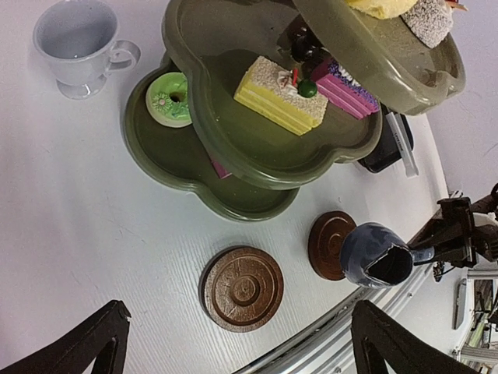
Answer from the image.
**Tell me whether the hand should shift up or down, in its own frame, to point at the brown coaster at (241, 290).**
down

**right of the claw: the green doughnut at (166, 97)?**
Nope

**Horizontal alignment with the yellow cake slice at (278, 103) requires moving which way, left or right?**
right

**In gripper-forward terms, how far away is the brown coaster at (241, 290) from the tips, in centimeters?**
16.0

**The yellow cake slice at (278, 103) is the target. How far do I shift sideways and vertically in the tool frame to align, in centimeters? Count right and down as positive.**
[2.7, -6.0]

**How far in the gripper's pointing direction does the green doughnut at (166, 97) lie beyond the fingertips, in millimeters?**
226

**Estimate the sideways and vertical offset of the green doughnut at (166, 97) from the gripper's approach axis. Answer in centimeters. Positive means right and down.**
[-8.2, -5.5]

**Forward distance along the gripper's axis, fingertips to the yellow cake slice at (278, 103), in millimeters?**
132

